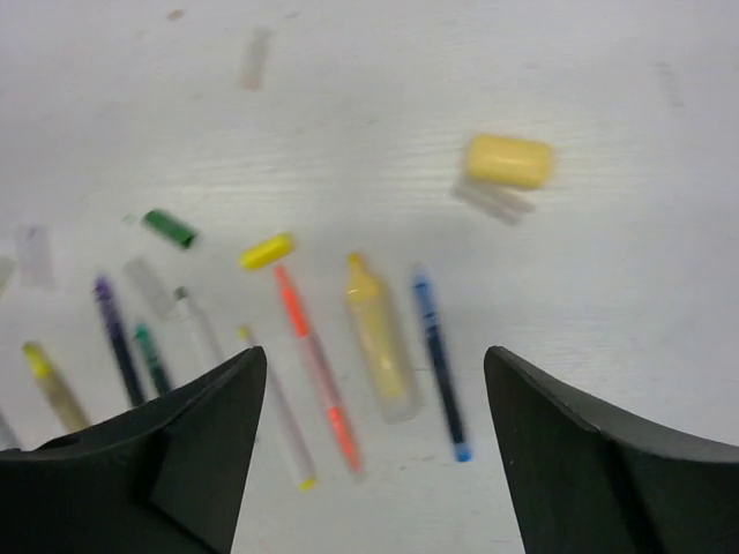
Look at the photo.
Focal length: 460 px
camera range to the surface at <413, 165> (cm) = 25.7
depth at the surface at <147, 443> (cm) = 7.4
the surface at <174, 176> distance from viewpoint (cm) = 27.8
